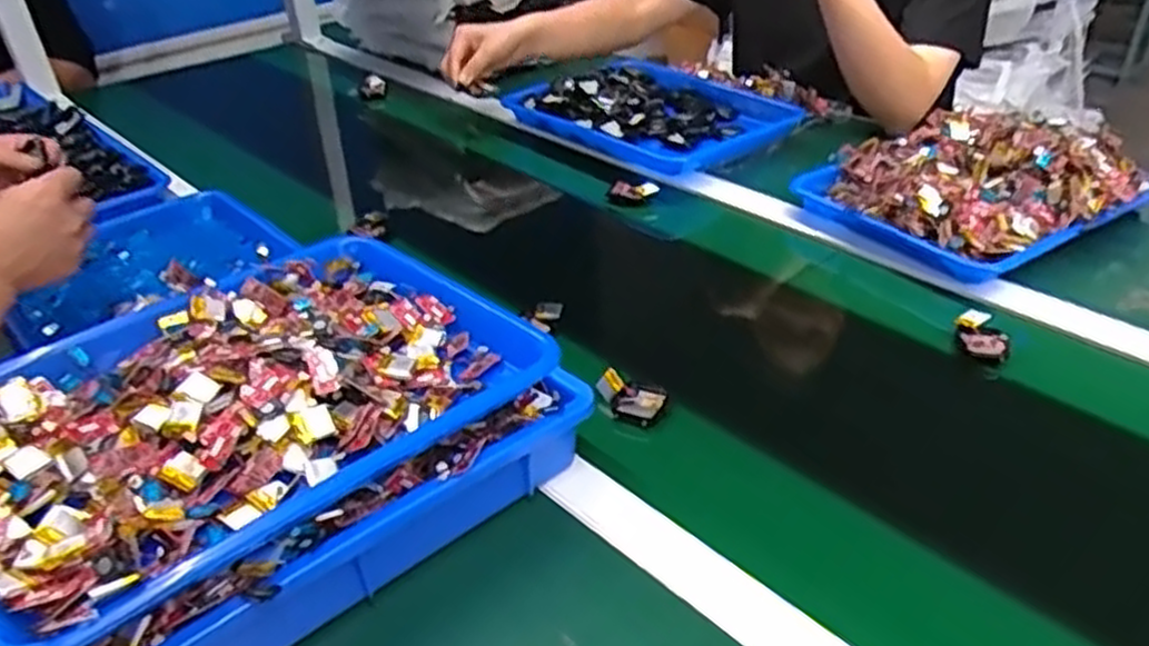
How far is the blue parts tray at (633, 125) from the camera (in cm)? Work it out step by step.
Opposite edges: (499, 98), (805, 115)
Real size ≈ 39.3 cm
Size in pixels = √((805 − 499)² + (115 − 98)²) = 306 px
Focal length ≈ 840 px
Depth = focal length × real size ÷ size in pixels = 840 × 39.3 ÷ 306 = 107.9 cm
